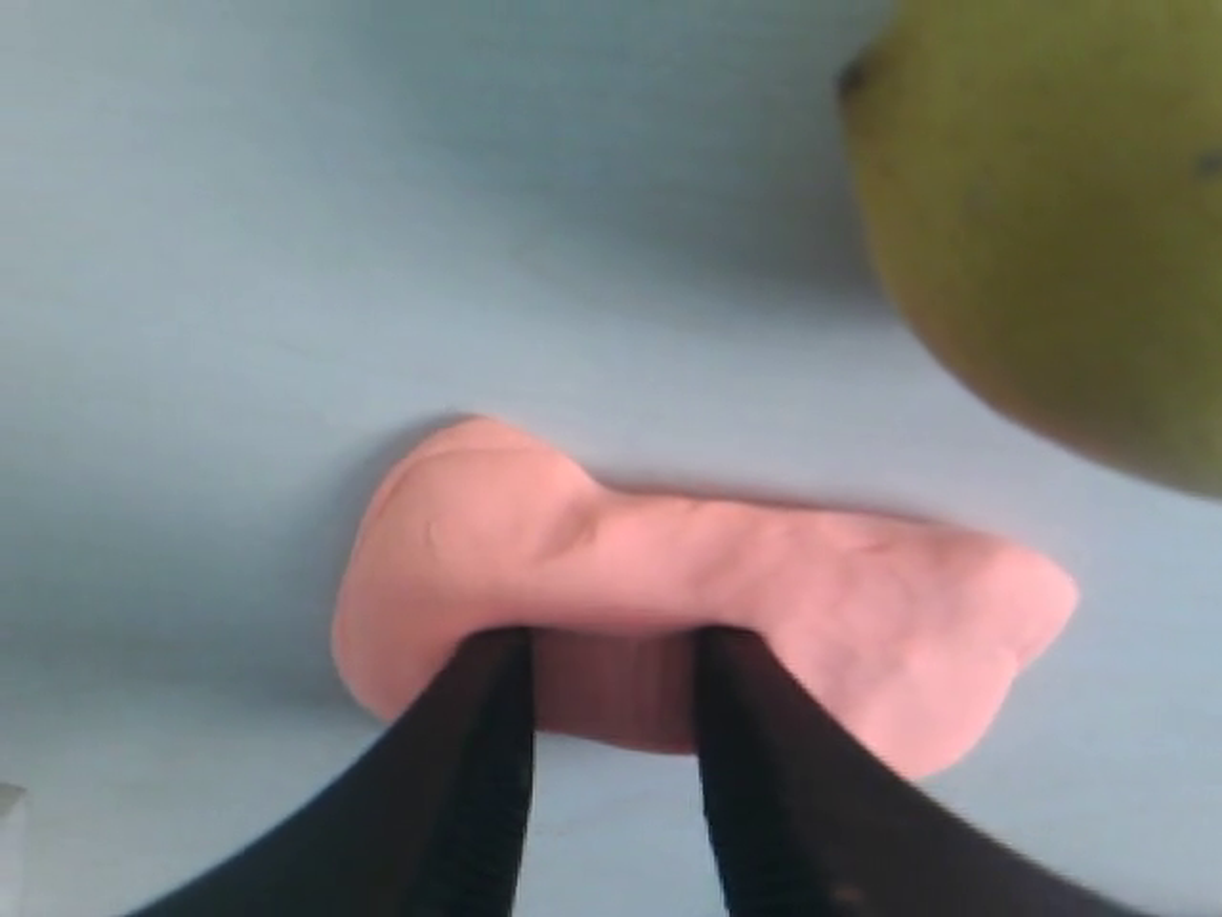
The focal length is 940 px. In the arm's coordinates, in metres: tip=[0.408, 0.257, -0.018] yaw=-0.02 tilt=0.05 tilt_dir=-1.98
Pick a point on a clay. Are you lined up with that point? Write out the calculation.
Clay: at (905, 621)
Going straight down, the gripper lands at: (620, 686)
Offset right in the image ≈ 0.033 m
Offset up in the image ≈ 0.015 m
Image right, in the arm's axes = (cos(yaw), sin(yaw)) = (cos(-0.02), sin(-0.02)) = (1.000, -0.020)
Image up, in the arm's axes = (-sin(yaw), cos(yaw)) = (0.020, 1.000)
Move = offset right × image right + offset up × image up = 0.033 × (1.000, -0.020) + 0.015 × (0.020, 1.000) = (0.033, 0.014) m
Goal = tip + move = (0.408, 0.257) + (0.033, 0.014) = (0.441, 0.271) m
Distance to move = √(0.033² + 0.014²) = 0.036 m
Lined up (within 0.02 m)? 0.036 ≥ 0.02, so no
